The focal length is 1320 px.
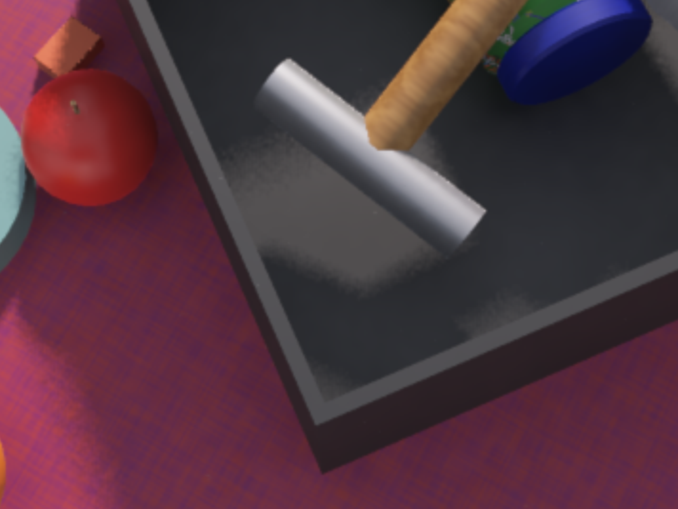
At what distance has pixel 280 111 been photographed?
22.80 inches

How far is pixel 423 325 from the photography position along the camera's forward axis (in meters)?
0.614

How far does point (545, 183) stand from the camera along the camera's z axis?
2.082 feet

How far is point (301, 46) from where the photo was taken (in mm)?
658

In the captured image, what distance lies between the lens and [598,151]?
25.18 inches

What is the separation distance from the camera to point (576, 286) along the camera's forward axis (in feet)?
2.031
